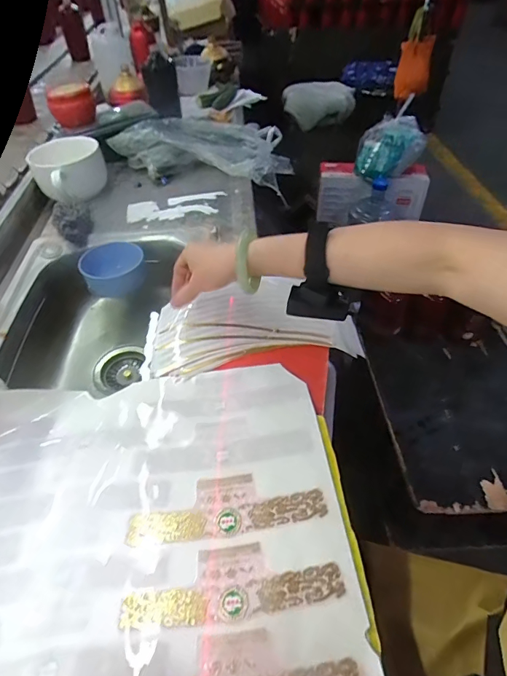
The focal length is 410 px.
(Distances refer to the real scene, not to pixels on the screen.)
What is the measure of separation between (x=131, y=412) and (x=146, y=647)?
9.13 inches

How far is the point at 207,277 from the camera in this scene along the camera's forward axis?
0.51 metres

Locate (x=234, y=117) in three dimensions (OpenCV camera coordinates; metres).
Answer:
(-0.051, -0.607, 1.121)

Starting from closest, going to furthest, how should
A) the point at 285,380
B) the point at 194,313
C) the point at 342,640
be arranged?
the point at 342,640
the point at 285,380
the point at 194,313

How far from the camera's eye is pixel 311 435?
1.447 ft

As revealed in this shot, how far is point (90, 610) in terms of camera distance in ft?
1.14

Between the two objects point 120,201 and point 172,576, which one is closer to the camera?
point 172,576

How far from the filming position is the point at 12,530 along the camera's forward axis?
396mm

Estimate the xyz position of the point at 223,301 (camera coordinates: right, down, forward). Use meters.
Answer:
(-0.045, -0.055, 0.608)

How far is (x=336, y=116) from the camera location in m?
2.07

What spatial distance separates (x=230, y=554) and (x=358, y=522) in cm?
73.3

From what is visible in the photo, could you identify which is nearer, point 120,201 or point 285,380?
point 285,380

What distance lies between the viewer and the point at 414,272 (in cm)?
39.0

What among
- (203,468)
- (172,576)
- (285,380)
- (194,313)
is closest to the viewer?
(172,576)

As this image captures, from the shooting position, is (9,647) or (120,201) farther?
(120,201)

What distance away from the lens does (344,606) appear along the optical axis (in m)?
0.34

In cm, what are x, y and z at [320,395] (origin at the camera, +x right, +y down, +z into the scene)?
(8.0, 6.9, 48.4)

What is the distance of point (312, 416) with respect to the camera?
45.8 centimetres

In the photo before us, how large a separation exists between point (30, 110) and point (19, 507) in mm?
1189

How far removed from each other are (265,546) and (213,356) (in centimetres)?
24.4

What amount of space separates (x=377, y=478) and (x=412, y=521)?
12.2 centimetres

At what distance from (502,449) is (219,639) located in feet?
2.60

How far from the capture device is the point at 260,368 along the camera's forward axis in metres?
0.51
